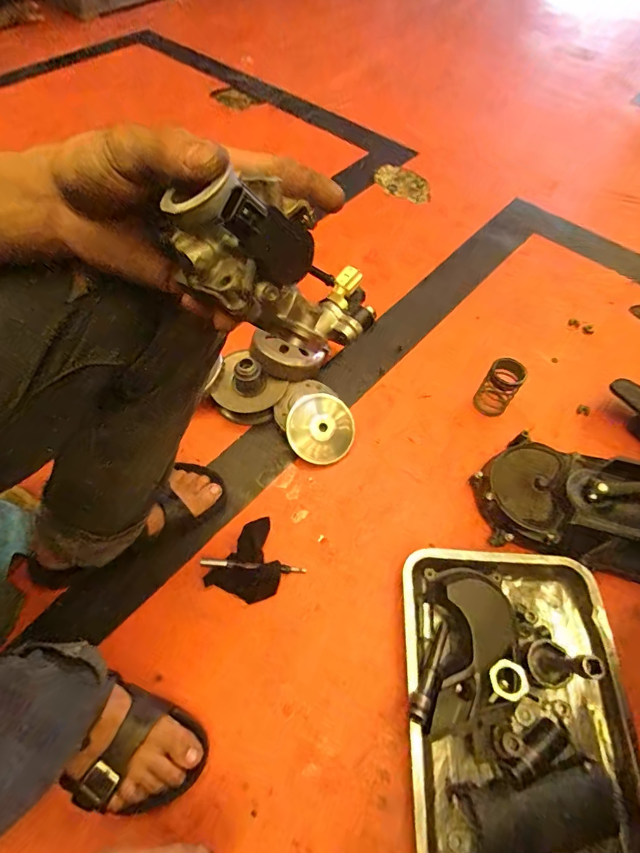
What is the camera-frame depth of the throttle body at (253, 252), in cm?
22.5
